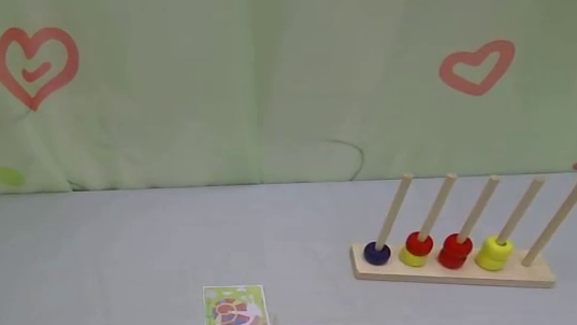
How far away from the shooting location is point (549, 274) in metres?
0.651

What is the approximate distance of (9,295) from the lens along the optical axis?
536 mm

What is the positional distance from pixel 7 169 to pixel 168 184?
0.223 metres

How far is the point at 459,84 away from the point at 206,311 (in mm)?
434

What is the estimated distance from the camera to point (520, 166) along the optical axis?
826 millimetres

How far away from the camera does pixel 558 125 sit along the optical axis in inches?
30.97

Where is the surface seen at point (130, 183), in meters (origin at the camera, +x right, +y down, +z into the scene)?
(-0.225, 0.033, 0.722)

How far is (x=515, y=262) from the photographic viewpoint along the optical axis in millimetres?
664

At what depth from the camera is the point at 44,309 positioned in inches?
21.00

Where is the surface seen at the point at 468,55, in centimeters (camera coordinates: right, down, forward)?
(20.4, -13.8, 68.5)

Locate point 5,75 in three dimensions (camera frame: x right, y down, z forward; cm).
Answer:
(-32.0, -11.1, 55.1)

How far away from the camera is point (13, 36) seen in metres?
0.541

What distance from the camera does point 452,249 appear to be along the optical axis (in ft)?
2.091

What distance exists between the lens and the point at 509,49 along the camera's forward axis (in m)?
0.686
